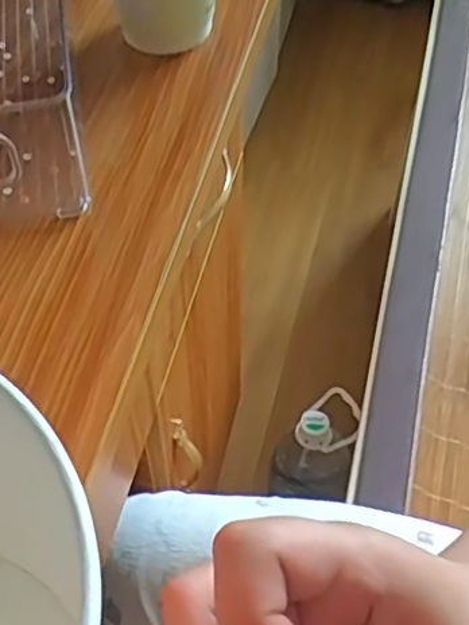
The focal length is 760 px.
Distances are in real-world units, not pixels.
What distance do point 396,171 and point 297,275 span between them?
0.365m

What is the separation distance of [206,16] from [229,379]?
0.412 m

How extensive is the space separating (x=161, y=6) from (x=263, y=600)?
40.5 cm

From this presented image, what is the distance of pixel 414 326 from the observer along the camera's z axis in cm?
78.0

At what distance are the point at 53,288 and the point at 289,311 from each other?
101.4 cm

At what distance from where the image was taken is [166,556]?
0.521 m

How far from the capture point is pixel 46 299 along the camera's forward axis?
1.286 ft

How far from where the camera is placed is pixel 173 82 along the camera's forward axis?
50.9 centimetres

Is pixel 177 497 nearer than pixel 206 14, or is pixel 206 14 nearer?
pixel 206 14

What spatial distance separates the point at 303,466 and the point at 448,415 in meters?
0.282

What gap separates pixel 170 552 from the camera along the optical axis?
523 mm

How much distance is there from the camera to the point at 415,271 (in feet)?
2.738

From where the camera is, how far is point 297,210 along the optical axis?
1.492 metres

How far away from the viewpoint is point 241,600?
196mm

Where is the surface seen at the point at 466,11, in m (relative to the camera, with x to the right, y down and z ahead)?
(0.326, -0.423, 1.164)

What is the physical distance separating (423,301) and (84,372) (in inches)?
20.26

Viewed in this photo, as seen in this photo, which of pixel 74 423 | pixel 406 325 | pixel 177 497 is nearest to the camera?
pixel 74 423

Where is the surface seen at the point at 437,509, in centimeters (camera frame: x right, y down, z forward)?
(17.8, 17.5, 68.0)

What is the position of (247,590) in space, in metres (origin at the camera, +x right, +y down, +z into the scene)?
(0.003, 0.073, 0.195)

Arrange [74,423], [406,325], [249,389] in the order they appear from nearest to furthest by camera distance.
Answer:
[74,423] < [406,325] < [249,389]

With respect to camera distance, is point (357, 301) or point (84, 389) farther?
point (357, 301)

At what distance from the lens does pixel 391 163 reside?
5.306 feet

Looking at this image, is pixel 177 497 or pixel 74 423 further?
pixel 177 497
